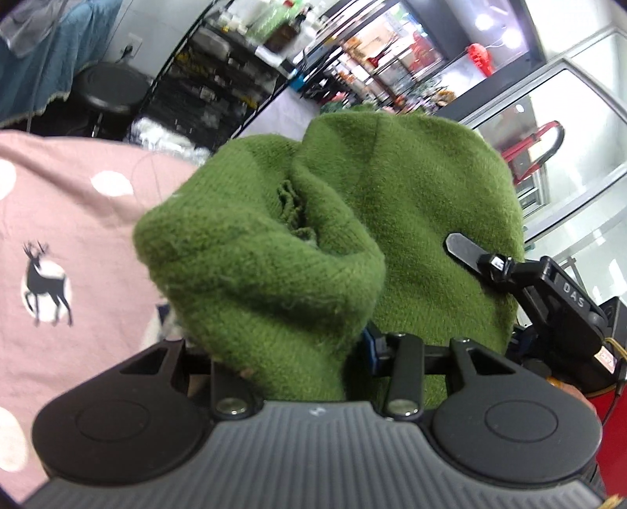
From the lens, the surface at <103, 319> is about 299 mm away.
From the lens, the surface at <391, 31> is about 3060 mm away.
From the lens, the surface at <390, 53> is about 3311 mm away.
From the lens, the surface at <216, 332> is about 74 mm away.
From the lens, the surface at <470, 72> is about 3047 mm away.
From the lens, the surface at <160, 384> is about 63 mm away.
